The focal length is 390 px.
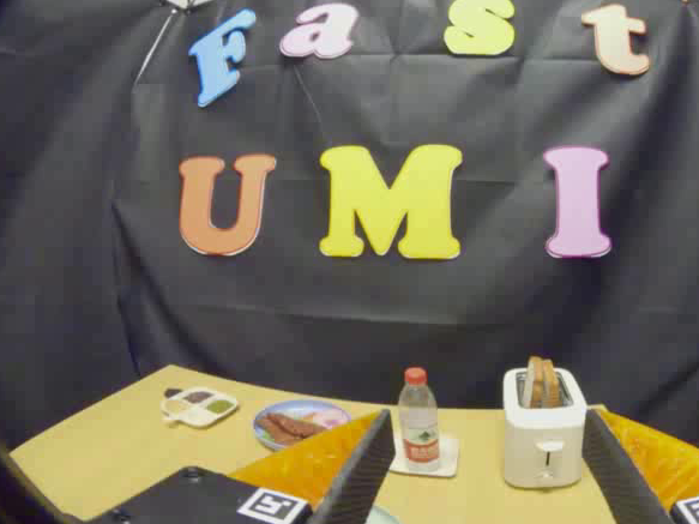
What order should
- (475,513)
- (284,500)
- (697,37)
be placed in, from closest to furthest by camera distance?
(284,500), (475,513), (697,37)

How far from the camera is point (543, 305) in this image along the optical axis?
818 mm

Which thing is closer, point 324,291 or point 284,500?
point 284,500

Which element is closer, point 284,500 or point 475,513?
point 284,500

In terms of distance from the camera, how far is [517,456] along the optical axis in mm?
456

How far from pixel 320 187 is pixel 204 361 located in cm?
68.7

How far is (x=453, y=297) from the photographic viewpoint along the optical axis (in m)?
0.887

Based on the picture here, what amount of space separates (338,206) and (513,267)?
46.5 centimetres

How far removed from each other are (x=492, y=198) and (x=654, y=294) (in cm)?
49.3

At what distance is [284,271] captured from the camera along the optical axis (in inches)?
40.02

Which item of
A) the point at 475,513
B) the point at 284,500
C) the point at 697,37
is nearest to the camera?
the point at 284,500

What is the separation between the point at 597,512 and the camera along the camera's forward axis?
35.7cm

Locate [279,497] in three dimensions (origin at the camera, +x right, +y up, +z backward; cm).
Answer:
(-2.6, -6.9, -8.3)

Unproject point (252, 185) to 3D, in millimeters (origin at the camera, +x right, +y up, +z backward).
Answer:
(-286, 233, -1047)

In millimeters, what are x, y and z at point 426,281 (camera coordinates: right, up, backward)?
(181, -52, -908)

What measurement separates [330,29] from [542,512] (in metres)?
1.415

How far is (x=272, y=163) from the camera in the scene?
1030mm

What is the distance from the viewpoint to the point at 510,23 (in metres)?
0.815

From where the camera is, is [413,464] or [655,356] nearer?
[413,464]

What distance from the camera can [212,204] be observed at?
3.555 ft

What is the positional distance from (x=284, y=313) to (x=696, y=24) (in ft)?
4.901

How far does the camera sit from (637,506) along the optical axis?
0.061 metres

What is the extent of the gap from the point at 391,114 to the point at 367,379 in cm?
77.6
